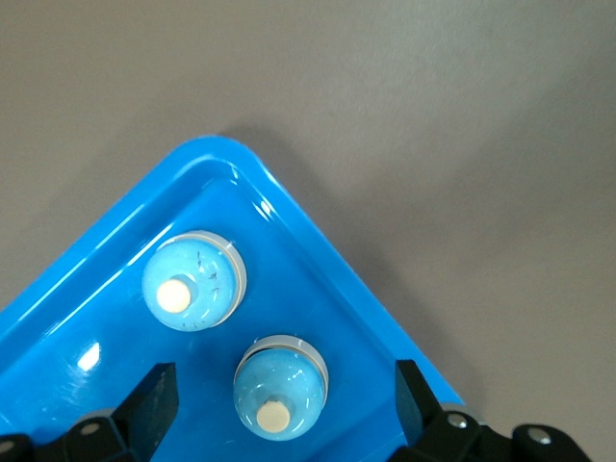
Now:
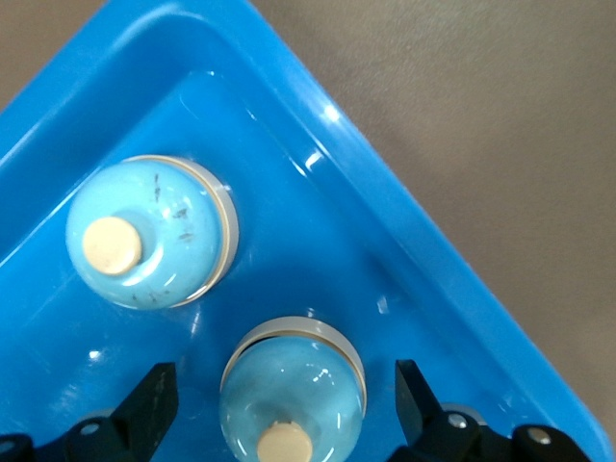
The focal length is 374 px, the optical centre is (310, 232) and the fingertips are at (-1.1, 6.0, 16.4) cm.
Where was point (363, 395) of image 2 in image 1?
[325, 387]
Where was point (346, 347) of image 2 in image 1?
[315, 356]
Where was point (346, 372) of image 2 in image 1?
[313, 372]
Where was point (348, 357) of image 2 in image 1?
[316, 362]
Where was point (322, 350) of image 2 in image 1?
[300, 358]
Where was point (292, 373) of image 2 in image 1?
[279, 372]
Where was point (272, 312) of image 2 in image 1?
[269, 331]
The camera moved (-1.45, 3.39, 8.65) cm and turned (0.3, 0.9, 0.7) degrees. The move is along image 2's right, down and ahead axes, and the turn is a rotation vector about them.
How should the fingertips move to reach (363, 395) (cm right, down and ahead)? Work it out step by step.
In image 1: (325, 387)
Lens distortion: small
Without the rotation = (325, 387) rotated by (-0.3, -0.9, -0.7) degrees = (321, 389)
Shift in x = 321 - 363 = -42 px
Pixels from centre = 321 - 310 = 11 px
Depth = (focal length · move right - pixels from centre · move ahead) / shift = (374 · (-1.45) - 11 · 8.65) / (-42) = (-542.3 - 95.15) / (-42) = -637.45 / (-42) = 15.2 cm
Right of the camera = (x - centre x) · depth / focal length = (363 - 310) · 15.2 / 374 = 2.2 cm
Down from the camera = (y - centre y) · depth / focal length = (395 - 232) · 15.2 / 374 = 6.6 cm
From the fingertips = (right, down, depth) - fingertips = (2.2, 6.6, 15.2) - (-1.1, 6.0, 16.4) = (3.3, 0.6, -1.2) cm
Is that point where the fingertips would close? maybe
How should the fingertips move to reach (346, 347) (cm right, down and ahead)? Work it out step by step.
In image 1: (315, 356)
Lens distortion: small
Without the rotation = (315, 356) rotated by (-0.3, -0.9, -0.7) degrees = (311, 358)
Shift in x = 311 - 346 = -35 px
Pixels from centre = 311 - 310 = 1 px
Depth = (focal length · move right - pixels from centre · move ahead) / shift = (374 · (-1.45) - 1 · 8.65) / (-35) = (-542.3 - 8.65) / (-35) = -550.95 / (-35) = 15.7 cm
Right of the camera = (x - centre x) · depth / focal length = (346 - 310) · 15.7 / 374 = 1.5 cm
Down from the camera = (y - centre y) · depth / focal length = (347 - 232) · 15.7 / 374 = 4.8 cm
From the fingertips = (right, down, depth) - fingertips = (1.5, 4.8, 15.7) - (-1.1, 6.0, 16.4) = (2.6, -1.2, -0.7) cm
Is that point where the fingertips would close? maybe
